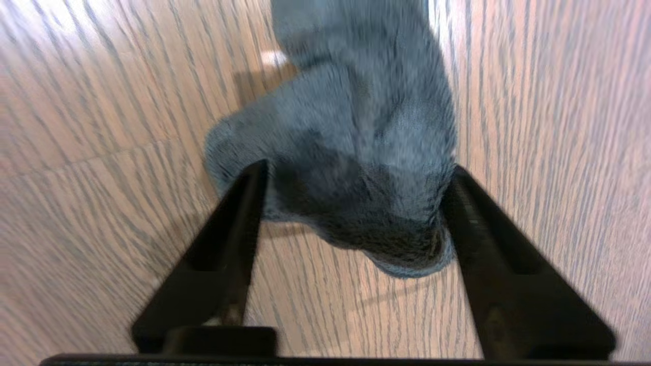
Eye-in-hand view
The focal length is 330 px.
Input: Depth check: which is nearer the camera, the spot at (104, 115) or the spot at (258, 107)? Tell me briefly.
Output: The closer one is the spot at (258, 107).
Input: How far off is the spot at (216, 21) from whoever took this picture? Tell me briefly.
Output: Around 157 mm.
Input: Checking: how far is the spot at (239, 147) from my camera right now? Tell me briefly.
Output: Maybe 152 mm.
Input: Depth difference? the spot at (598, 187) vs. the spot at (364, 94). Tell me briefly.
Output: The spot at (598, 187) is 95 mm farther back.
